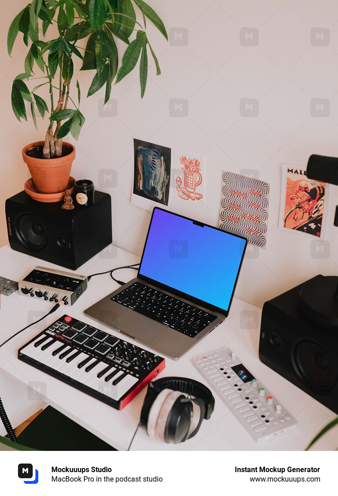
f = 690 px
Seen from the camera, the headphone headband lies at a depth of 5.3 feet.
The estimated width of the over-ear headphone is 0.6 feet.
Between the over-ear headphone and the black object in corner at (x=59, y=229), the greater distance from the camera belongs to the black object in corner.
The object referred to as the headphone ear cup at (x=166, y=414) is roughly 0.4 feet long.
